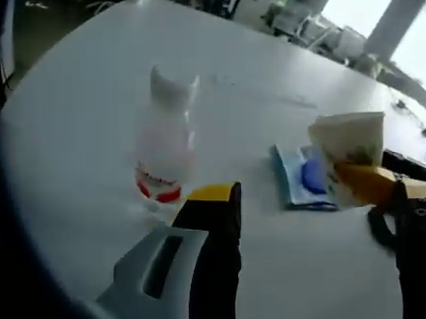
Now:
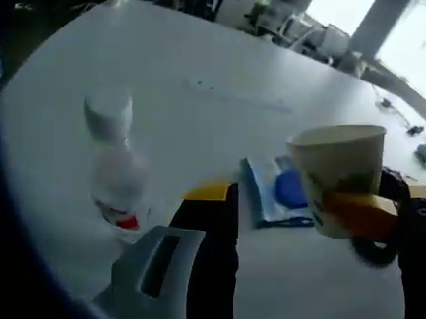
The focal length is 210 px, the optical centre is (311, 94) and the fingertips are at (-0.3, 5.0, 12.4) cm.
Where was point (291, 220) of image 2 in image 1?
[315, 204]
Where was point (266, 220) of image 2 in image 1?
[293, 202]
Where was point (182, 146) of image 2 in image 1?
[211, 134]
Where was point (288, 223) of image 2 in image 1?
[312, 207]
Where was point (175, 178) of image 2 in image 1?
[206, 163]
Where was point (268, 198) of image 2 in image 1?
[294, 183]
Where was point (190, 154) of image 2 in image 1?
[220, 141]
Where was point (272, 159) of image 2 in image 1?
[297, 149]
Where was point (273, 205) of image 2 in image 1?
[300, 189]
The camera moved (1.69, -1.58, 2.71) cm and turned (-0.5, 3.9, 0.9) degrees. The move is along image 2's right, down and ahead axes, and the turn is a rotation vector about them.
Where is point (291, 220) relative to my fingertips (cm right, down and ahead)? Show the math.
In image 1: (315, 204)
Lens distortion: too large to triangulate
Depth ≈ 25.9 cm
Right of the camera ≈ -2.9 cm
Down from the camera ≈ 17.9 cm
Offset = (right, down, depth) − fingertips = (-2.9, 17.9, 25.9) − (-0.3, 5.0, 12.4) = (-2.6, 12.9, 13.5) cm
Would the fingertips close on that exact spot? no
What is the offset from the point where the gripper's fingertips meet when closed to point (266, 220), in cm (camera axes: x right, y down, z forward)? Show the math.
In image 1: (293, 202)
Lens distortion: too large to triangulate
Depth ≈ 23.1 cm
Right of the camera ≈ -5.9 cm
Down from the camera ≈ 16.3 cm
Offset = (right, down, depth) − fingertips = (-5.9, 16.3, 23.1) − (-0.3, 5.0, 12.4) = (-5.6, 11.3, 10.7) cm
Would the fingertips close on that exact spot? no
